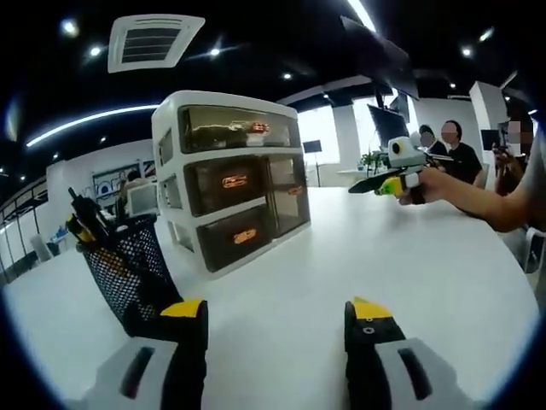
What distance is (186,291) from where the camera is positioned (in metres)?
0.178

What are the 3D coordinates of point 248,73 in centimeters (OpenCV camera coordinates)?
(-53.7, -270.2, 260.7)

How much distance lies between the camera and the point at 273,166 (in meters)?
0.267

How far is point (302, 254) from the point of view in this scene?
9.49 inches

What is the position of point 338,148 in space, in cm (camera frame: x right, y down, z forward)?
(157.2, -171.9, 420.7)

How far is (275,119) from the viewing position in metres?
0.260

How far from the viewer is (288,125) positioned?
0.286m

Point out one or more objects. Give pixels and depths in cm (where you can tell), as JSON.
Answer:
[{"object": "black mesh pen cup", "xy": [129, 272]}, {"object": "white desk", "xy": [374, 256], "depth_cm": 19.7}]

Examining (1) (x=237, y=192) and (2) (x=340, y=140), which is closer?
(1) (x=237, y=192)

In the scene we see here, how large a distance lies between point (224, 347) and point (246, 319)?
0.033 metres

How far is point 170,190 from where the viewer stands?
233 mm

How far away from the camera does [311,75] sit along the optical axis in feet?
9.747

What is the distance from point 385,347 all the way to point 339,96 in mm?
4974

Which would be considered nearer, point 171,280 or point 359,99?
point 171,280

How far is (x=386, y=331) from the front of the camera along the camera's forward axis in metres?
0.061

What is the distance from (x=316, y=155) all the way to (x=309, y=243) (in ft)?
15.573

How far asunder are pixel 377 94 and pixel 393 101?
1.094 metres

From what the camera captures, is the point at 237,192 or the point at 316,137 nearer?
the point at 237,192
